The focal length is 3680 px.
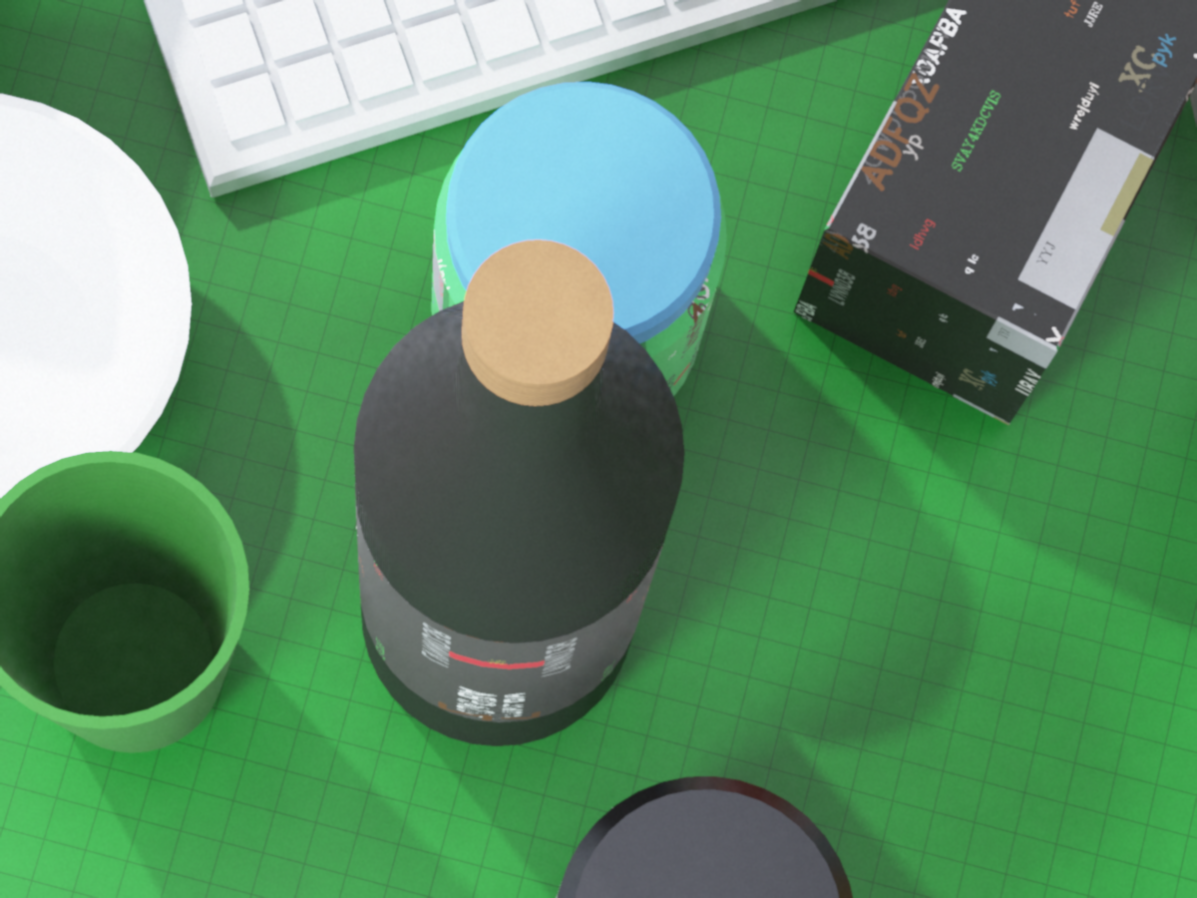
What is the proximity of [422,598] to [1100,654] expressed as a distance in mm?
255

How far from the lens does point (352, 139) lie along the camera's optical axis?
1.042 meters

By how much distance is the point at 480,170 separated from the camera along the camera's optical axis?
948 mm

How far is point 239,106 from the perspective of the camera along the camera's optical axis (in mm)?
1038

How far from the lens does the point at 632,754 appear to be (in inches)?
40.02

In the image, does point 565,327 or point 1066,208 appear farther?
point 1066,208

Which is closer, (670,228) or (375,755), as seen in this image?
(670,228)

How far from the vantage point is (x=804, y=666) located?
1.025 metres

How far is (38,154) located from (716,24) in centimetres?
19.7

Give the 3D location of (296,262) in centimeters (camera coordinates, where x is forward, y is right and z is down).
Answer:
(104.5, -8.6, -5.3)

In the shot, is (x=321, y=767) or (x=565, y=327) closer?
(x=565, y=327)

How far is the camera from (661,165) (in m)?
0.951

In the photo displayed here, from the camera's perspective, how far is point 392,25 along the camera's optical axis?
41.31 inches

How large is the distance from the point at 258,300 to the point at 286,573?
0.260ft

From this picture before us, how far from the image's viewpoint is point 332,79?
3.416 ft

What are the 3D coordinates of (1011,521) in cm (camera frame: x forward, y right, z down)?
(103.8, 11.7, 2.0)

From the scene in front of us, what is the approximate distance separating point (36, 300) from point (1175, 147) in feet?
1.084
